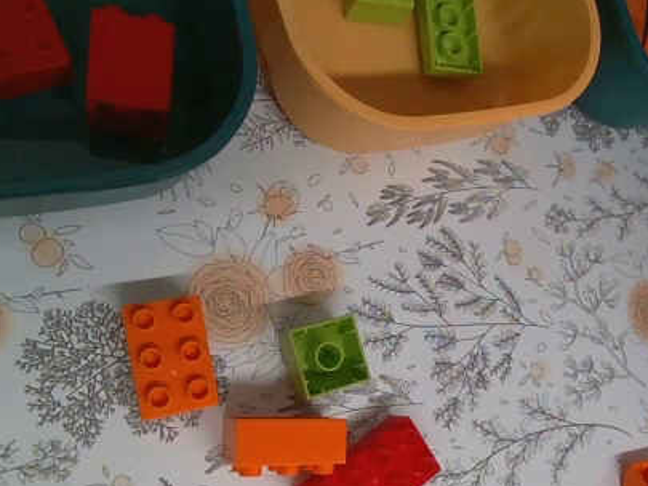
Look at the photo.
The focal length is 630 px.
If the square orange brick at (x=172, y=357) is struck on the side facing toward the flat orange brick at (x=288, y=445), which way does it get knocked from the camera's view, right or left?
Left
Looking at this photo, which side of the red brick at (x=364, y=483) holds the square orange brick at (x=172, y=357), right or left?
Left
